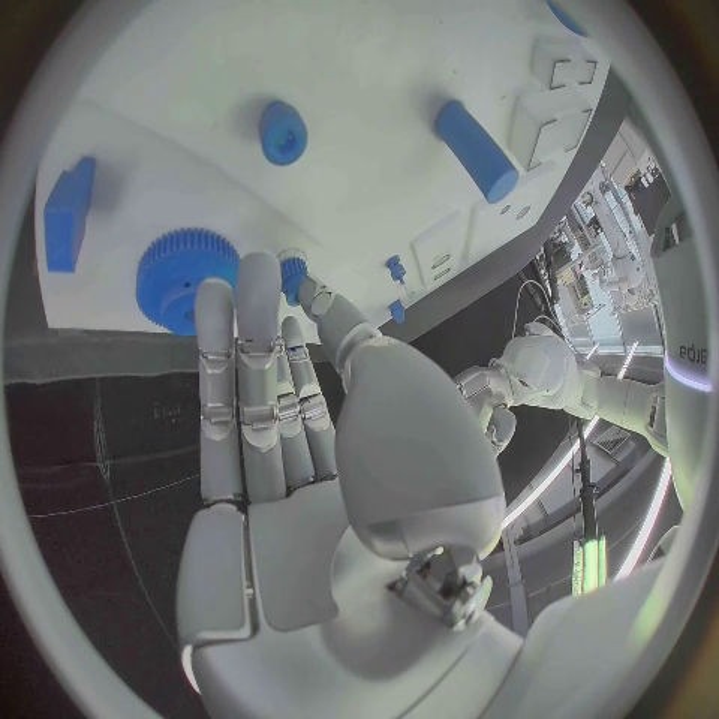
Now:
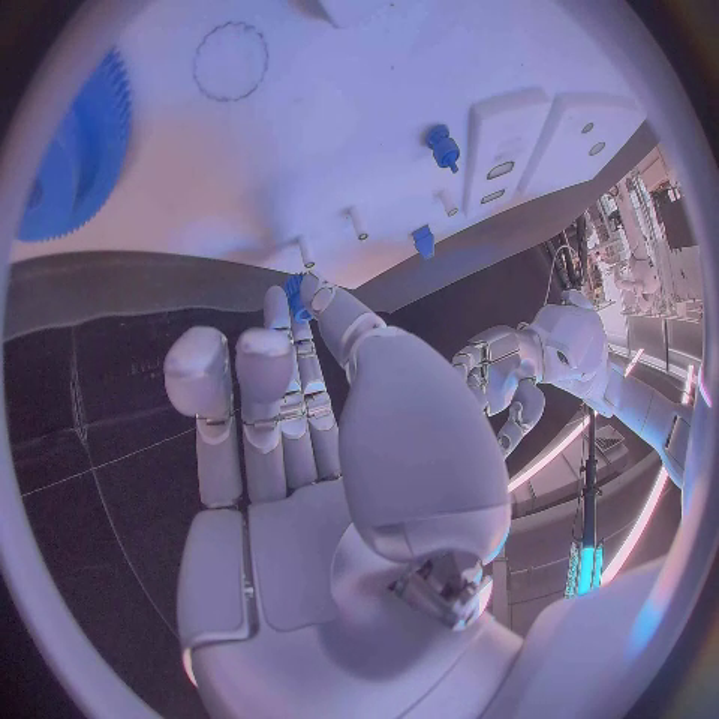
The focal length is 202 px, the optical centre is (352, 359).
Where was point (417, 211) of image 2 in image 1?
[388, 296]
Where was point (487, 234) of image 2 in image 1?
[452, 290]
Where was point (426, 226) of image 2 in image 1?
[397, 301]
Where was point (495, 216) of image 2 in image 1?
[453, 279]
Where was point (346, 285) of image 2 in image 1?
hidden
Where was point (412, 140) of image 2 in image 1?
[375, 264]
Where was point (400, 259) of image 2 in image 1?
[382, 323]
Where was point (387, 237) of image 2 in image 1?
[369, 313]
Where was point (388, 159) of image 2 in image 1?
[364, 279]
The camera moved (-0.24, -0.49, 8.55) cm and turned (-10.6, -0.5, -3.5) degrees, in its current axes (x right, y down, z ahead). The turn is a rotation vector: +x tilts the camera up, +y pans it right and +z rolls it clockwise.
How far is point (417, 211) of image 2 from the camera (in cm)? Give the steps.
Same point in image 1: (388, 296)
Lens distortion: too large to triangulate
Estimated depth ~ 15.5 cm
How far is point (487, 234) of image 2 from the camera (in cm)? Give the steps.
Same point in image 1: (452, 290)
Lens distortion: too large to triangulate
Estimated depth ~ 25.7 cm
